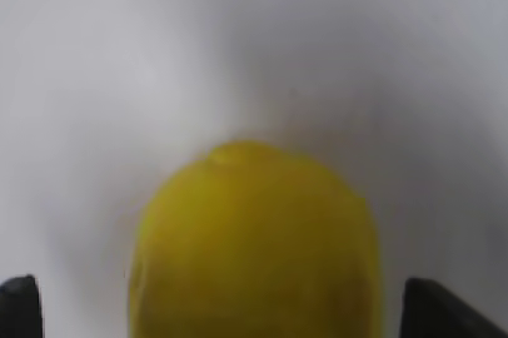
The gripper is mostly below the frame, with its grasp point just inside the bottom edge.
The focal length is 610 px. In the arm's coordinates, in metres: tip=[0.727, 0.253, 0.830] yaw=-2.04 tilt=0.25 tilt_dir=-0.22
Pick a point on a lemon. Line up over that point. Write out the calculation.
Lemon: at (253, 309)
Where the gripper would land: (220, 326)
Error right in the picture ≈ 0.006 m
Error up in the picture ≈ 0.008 m
Picture right, in the arm's axes = (cos(yaw), sin(yaw)) = (cos(-2.04), sin(-2.04)) = (-0.452, -0.892)
Picture up, in the arm's axes = (-sin(yaw), cos(yaw)) = (0.892, -0.452)
Move = error right × picture right + error up × picture up = 0.006 × (-0.452, -0.892) + 0.008 × (0.892, -0.452) = (0.004, -0.009) m
New position = tip + move = (0.727, 0.253) + (0.004, -0.009) = (0.731, 0.244) m
Length of the move = √(0.004² + (-0.009)²) = 0.010 m
Already lined up (within 0.02 m)? 0.010 < 0.02, so yes
